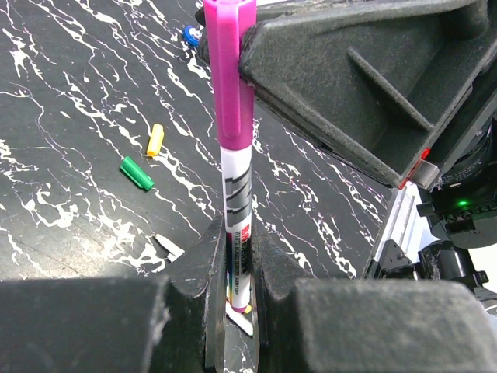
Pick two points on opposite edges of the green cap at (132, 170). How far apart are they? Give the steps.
True size ≈ 4.1 cm
Opposite edges: (122, 160), (150, 188)
Size in the image = √((150 - 122)² + (188 - 160)²) = 40 px
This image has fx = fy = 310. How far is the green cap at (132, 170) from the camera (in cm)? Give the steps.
Depth = focal length · true size / size in the image = 310 · 4.1 / 40 = 31.8 cm
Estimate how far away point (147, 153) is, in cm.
34.9
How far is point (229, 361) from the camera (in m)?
0.298
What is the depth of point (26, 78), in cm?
31.2
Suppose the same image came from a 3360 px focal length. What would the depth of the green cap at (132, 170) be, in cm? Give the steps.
Depth = focal length · true size / size in the image = 3360 · 4.1 / 40 = 344.4 cm
